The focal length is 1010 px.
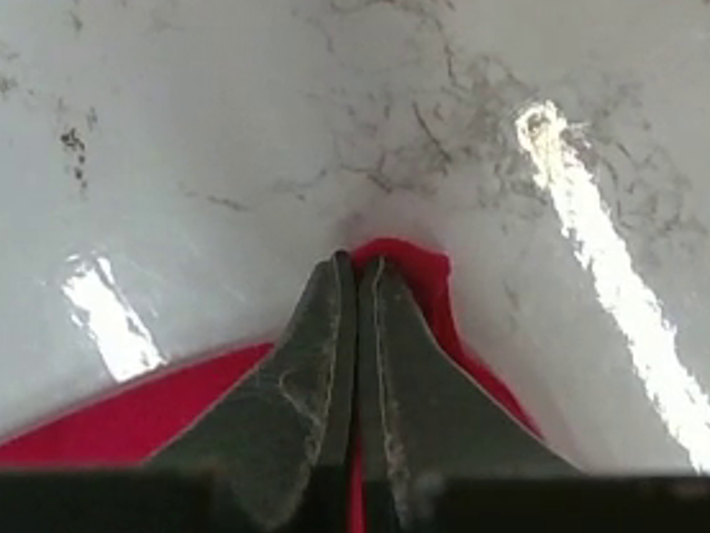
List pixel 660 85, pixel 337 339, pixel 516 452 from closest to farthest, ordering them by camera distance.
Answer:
1. pixel 516 452
2. pixel 337 339
3. pixel 660 85

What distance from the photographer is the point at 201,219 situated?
0.503 ft

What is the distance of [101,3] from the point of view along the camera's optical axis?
0.477 feet

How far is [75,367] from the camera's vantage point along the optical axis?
0.525 feet

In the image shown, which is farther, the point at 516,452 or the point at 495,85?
the point at 495,85

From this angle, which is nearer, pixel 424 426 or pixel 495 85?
pixel 424 426

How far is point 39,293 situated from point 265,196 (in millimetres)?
38

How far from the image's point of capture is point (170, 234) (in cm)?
15.4

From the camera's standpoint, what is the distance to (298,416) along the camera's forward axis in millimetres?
91

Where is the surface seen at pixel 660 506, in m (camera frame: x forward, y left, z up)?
(0.034, -0.010, -0.008)

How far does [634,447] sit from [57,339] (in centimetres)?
9.2

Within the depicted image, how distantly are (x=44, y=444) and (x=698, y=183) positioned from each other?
4.30 inches

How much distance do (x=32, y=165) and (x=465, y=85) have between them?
6.7 centimetres

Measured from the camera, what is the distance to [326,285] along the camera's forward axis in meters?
0.134

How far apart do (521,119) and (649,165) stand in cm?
2.1

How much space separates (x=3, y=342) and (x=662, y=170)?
0.105 meters

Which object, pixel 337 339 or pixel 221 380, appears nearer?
pixel 337 339

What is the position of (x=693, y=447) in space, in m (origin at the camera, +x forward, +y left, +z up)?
(0.161, -0.053, -0.028)

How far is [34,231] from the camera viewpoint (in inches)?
6.09

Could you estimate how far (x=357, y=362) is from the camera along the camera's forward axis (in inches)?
4.25

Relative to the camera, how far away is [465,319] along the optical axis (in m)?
0.156

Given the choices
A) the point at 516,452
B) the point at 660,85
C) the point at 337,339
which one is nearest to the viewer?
the point at 516,452

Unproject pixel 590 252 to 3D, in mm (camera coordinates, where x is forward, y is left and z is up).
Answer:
(153, -36, 2)
